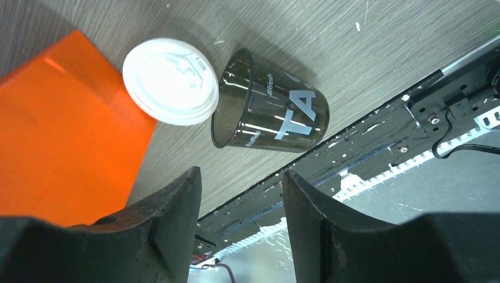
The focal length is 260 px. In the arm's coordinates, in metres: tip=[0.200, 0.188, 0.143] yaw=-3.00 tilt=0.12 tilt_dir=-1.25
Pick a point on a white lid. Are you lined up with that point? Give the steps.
White lid: at (169, 73)
Where the gripper would land: (244, 116)
Offset right in the picture ≈ -0.077 m
Offset up in the picture ≈ -0.006 m (measured parallel to the ground, though from here the point appears above the landing spot)
Picture right, in the arm's axes = (cos(yaw), sin(yaw)) = (cos(-3.00), sin(-3.00)) = (-0.990, -0.141)
Picture up, in the arm's axes = (-sin(yaw), cos(yaw)) = (0.141, -0.990)
Move = offset right × picture right + offset up × picture up = -0.077 × (-0.990, -0.141) + (-0.006) × (0.141, -0.990) = (0.075, 0.017) m
New position = tip + move = (0.200, 0.188) + (0.075, 0.017) = (0.275, 0.205) m
Distance to move = √(0.075² + 0.017²) = 0.077 m
Lined up (within 0.02 m)? 0.077 ≥ 0.02, so no
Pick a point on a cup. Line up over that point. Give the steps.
Cup: at (271, 114)
Where the gripper would land: (244, 116)
Offset right in the picture ≈ 0.021 m
Offset up in the picture ≈ -0.005 m
Picture right, in the arm's axes = (cos(yaw), sin(yaw)) = (cos(-3.00), sin(-3.00)) = (-0.990, -0.141)
Picture up, in the arm's axes = (-sin(yaw), cos(yaw)) = (0.141, -0.990)
Move = offset right × picture right + offset up × picture up = 0.021 × (-0.990, -0.141) + (-0.005) × (0.141, -0.990) = (-0.021, 0.002) m
New position = tip + move = (0.200, 0.188) + (-0.021, 0.002) = (0.179, 0.190) m
Distance to move = √((-0.021)² + 0.002²) = 0.021 m
Lined up before moving (within 0.02 m)? 0.021 ≥ 0.02, so no
